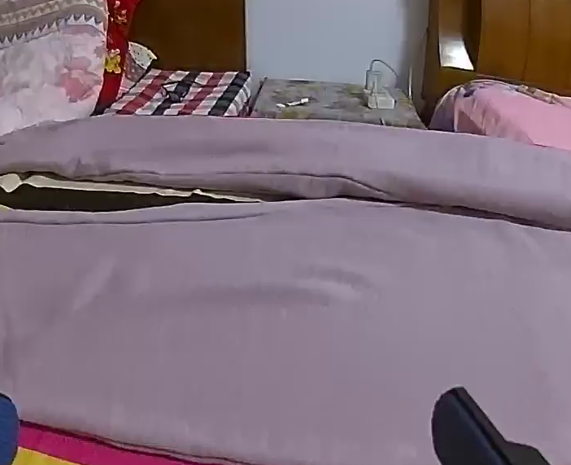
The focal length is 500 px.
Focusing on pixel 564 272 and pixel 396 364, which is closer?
pixel 396 364

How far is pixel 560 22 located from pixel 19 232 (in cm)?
166.5

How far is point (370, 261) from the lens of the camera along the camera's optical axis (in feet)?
1.000

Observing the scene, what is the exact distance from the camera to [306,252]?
0.311m

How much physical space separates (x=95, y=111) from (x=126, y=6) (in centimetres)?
43.3

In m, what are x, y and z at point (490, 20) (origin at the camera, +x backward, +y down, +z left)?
(-1.382, -0.657, -0.654)

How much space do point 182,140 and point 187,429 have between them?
334 millimetres

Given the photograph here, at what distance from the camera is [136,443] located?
0.591ft

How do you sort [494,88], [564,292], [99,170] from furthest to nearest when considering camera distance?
[494,88]
[99,170]
[564,292]

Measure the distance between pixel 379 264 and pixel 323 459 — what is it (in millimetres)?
146

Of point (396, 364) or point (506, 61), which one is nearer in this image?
point (396, 364)

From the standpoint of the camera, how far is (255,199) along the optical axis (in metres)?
0.392

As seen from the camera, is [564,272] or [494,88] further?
[494,88]

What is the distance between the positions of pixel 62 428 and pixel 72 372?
1.31 inches

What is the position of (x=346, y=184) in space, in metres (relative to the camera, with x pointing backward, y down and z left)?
(-0.383, -0.037, -0.047)

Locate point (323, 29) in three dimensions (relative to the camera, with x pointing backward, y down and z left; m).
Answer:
(-1.592, -0.677, -0.139)

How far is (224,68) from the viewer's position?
1.634m

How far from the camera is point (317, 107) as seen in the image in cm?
140.0

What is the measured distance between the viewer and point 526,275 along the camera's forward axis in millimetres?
293

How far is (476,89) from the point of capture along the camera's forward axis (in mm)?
1292

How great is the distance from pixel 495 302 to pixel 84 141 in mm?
392

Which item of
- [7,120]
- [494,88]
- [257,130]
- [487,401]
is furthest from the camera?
[494,88]

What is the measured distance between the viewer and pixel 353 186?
1.257 feet
